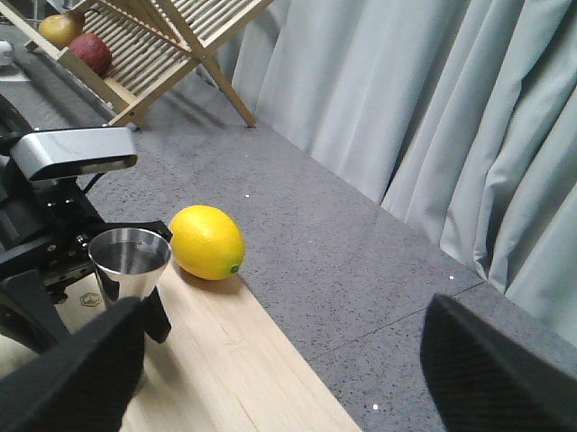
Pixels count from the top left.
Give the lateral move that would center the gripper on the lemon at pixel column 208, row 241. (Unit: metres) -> 0.072 metres to the left to line up with the lemon at pixel column 208, row 241.
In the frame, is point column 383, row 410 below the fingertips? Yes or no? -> Yes.
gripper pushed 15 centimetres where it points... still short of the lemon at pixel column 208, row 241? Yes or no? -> yes
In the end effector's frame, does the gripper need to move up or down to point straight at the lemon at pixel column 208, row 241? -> To aim directly at the lemon at pixel column 208, row 241, the end effector must shift, in its own frame, down.
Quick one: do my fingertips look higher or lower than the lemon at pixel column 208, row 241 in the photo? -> The fingertips are lower in the photo.
